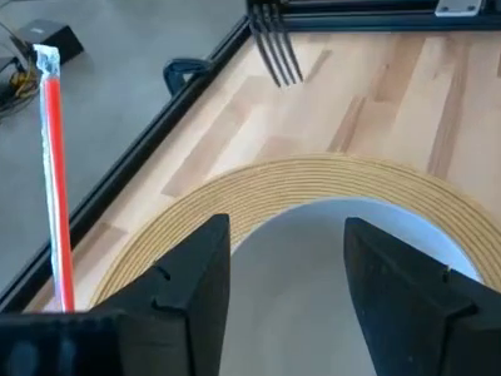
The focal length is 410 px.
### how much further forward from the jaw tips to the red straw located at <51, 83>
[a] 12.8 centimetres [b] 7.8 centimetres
[b] 7.8 centimetres

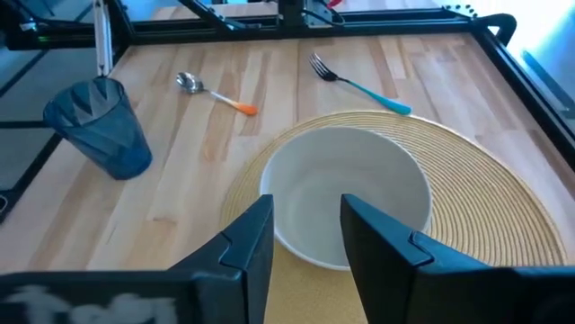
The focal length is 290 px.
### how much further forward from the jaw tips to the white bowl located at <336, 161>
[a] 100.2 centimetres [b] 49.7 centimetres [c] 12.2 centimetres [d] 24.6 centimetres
[d] 24.6 centimetres

